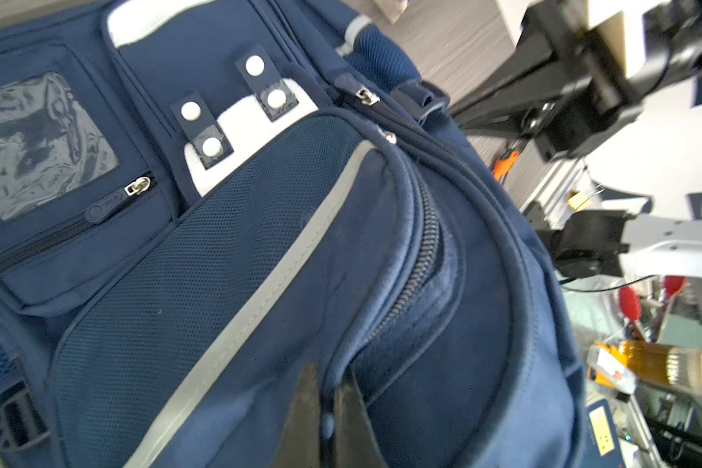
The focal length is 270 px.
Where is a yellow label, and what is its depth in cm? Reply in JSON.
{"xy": [603, 437], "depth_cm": 54.6}
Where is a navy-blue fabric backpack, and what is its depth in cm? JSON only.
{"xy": [244, 263], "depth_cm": 13.6}
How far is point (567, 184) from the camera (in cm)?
58.1
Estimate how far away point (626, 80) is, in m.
0.156
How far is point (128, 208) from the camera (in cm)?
19.3
